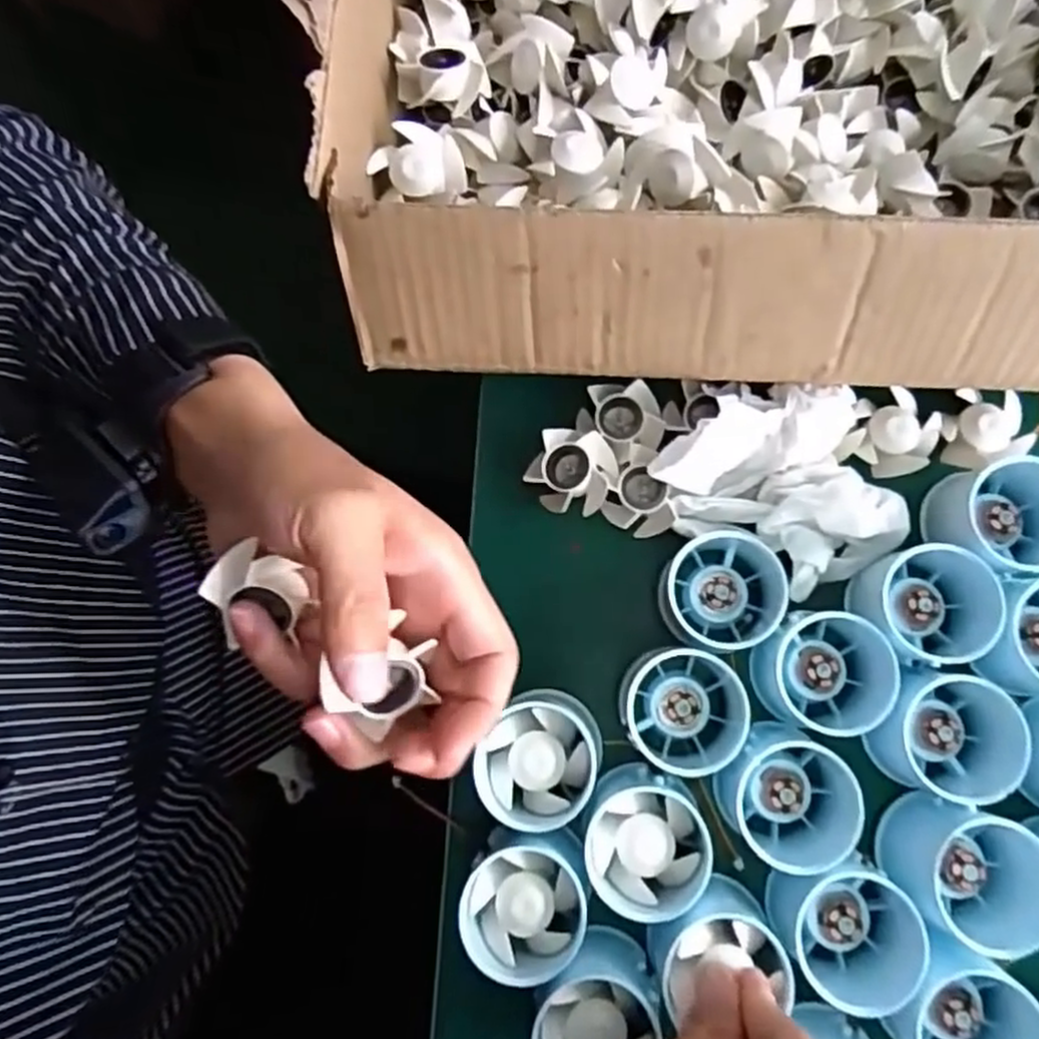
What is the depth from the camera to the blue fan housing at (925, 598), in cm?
35.5
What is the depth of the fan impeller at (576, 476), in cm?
38.3
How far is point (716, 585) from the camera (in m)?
0.350
